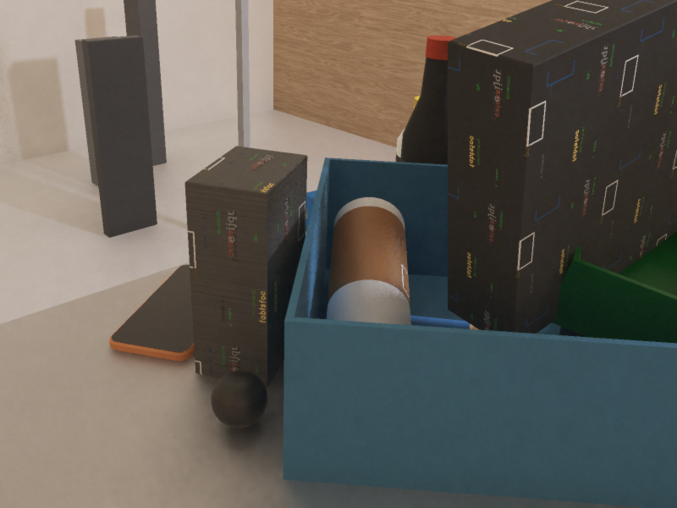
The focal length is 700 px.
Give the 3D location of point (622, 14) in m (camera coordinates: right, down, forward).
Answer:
(0.157, -0.132, 0.386)

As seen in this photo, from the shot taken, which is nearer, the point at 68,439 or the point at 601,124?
the point at 601,124

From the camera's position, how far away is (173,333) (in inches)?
23.10

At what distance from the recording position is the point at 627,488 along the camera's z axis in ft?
1.439

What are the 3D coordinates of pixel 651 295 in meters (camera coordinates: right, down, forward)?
(0.192, 0.025, 0.430)

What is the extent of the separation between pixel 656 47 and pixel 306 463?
0.328m

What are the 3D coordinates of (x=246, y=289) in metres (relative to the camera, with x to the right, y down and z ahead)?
(-0.066, 0.026, 0.504)

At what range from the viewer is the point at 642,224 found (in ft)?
1.623

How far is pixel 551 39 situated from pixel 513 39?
1.9 cm

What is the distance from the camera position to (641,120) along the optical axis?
1.412 ft

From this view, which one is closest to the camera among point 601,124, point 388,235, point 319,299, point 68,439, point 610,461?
point 601,124

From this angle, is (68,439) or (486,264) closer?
(486,264)

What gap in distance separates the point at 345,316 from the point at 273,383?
0.080m

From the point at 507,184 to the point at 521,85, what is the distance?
0.059 meters

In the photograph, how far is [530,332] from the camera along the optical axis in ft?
1.493

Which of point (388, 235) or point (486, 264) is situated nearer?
point (486, 264)

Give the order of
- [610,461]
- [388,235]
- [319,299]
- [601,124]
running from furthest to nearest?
[319,299] → [388,235] → [610,461] → [601,124]

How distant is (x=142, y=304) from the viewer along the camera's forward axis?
0.627 metres

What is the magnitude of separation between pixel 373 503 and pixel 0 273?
2501mm

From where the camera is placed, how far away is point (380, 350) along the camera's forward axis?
0.405m

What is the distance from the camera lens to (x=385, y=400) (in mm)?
420

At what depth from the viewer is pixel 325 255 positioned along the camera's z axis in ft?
2.283

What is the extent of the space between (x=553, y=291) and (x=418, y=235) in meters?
0.252
